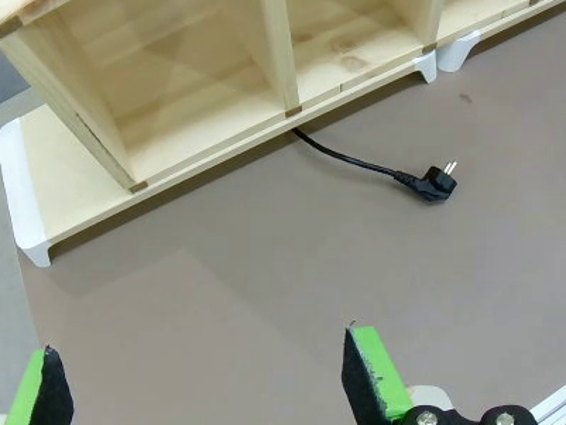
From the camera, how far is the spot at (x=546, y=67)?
~62.1cm
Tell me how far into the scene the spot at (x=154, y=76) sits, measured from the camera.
~59.1cm
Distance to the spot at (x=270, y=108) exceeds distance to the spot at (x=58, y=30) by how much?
~11.1cm
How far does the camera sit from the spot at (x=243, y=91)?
~57.1cm
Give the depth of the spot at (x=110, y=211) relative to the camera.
~55.4cm
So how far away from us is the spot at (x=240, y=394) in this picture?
~51.6cm
